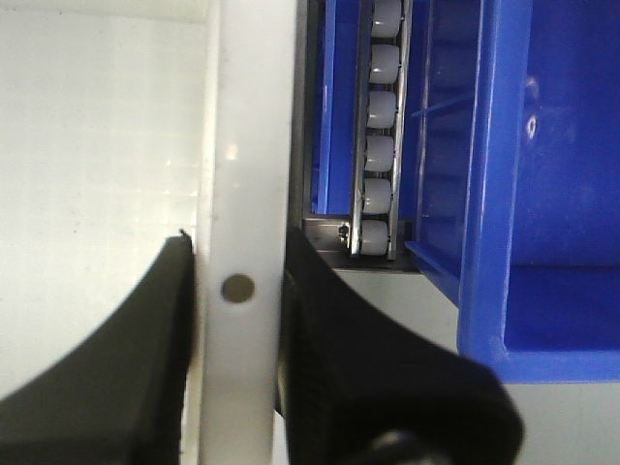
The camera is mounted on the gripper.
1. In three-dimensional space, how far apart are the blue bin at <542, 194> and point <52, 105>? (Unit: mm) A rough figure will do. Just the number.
358
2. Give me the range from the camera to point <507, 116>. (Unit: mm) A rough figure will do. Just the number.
188
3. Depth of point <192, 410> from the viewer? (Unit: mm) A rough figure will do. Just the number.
95
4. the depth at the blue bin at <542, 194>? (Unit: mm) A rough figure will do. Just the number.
391
